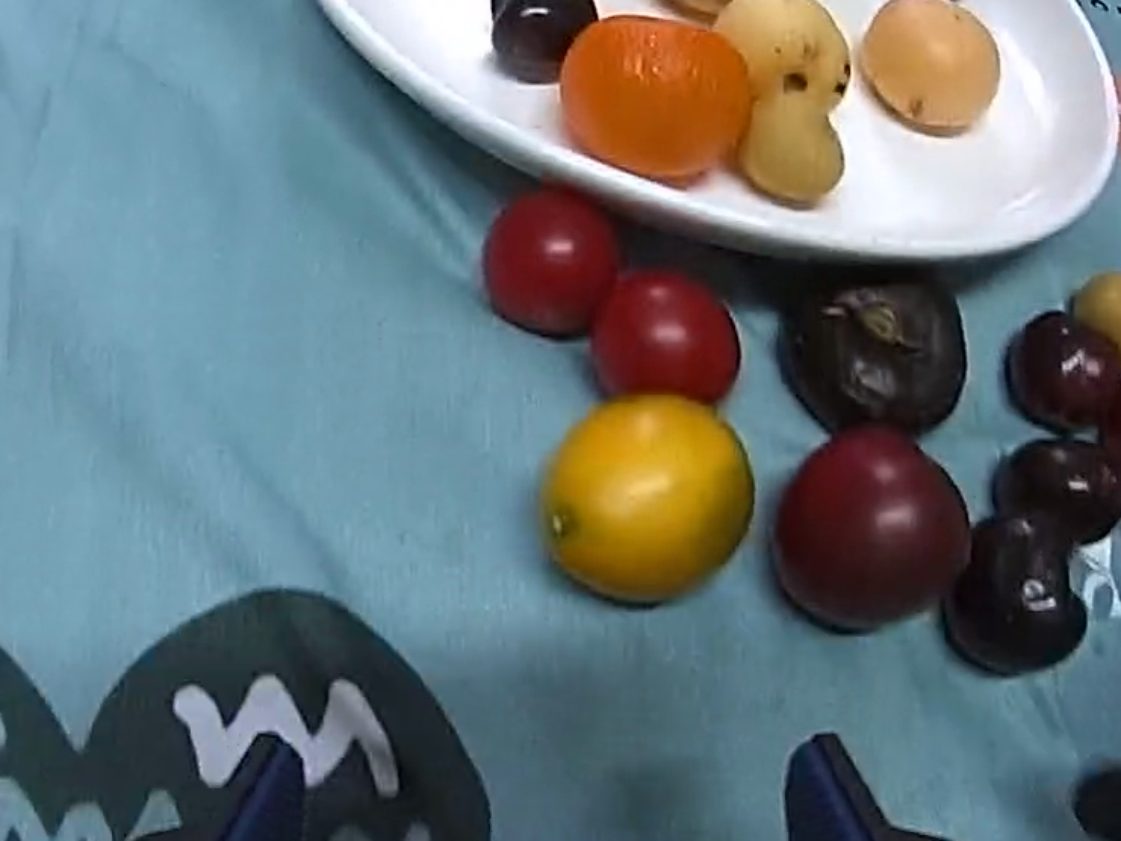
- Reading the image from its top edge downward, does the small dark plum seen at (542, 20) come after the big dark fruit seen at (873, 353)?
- no
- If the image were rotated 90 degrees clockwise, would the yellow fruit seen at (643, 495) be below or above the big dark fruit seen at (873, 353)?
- above
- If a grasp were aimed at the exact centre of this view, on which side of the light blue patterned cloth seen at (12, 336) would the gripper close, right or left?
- right
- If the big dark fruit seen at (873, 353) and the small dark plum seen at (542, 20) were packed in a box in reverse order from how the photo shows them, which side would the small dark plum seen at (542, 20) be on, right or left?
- right
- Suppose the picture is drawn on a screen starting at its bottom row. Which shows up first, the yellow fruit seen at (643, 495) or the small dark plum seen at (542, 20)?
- the yellow fruit
